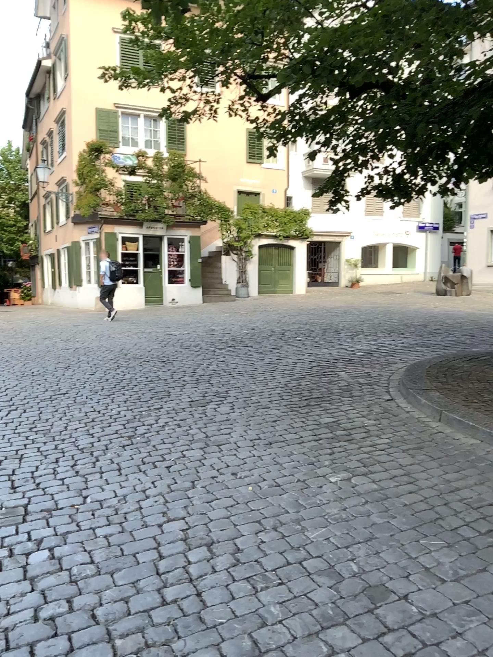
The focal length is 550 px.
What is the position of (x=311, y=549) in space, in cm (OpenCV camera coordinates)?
(32, 112, 276)

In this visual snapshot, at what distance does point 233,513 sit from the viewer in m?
3.17

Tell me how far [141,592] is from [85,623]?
28cm

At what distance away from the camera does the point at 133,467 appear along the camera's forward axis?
3.94m

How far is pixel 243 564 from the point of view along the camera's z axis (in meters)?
2.63

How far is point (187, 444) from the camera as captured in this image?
14.5ft

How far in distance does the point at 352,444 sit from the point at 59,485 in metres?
2.18

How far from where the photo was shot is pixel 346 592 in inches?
94.7

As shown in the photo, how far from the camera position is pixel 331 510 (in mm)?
3176

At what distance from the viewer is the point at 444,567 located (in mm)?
2596

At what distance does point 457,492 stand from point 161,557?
1856mm

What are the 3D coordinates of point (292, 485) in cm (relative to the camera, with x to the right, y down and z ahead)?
(29, 103, 356)

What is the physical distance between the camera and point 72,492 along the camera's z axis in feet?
11.6

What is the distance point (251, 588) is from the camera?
2.44 m

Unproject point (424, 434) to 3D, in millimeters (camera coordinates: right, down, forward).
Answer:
(1445, 880, 4488)
